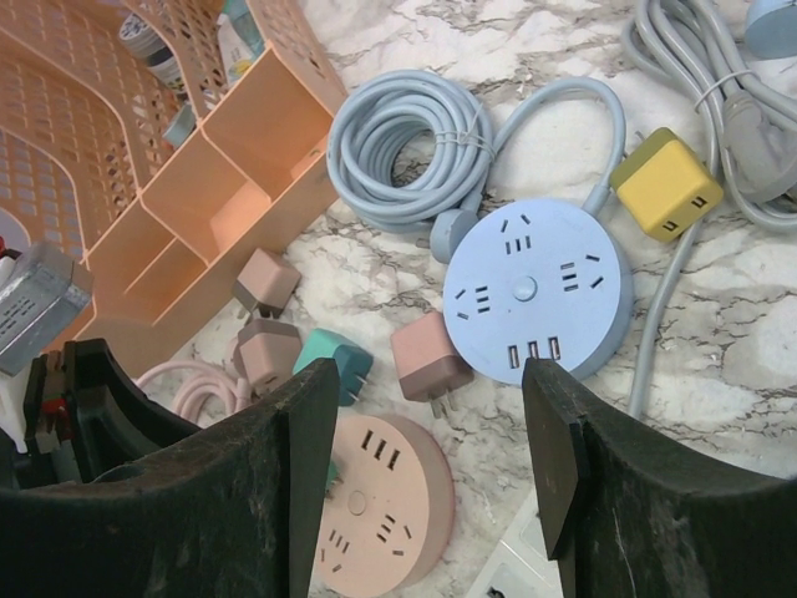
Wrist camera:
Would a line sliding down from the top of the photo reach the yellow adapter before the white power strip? yes
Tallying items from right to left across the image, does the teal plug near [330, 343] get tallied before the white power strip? no
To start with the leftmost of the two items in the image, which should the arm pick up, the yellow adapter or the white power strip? the white power strip
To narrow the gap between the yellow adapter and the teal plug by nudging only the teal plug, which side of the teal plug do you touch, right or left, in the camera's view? left
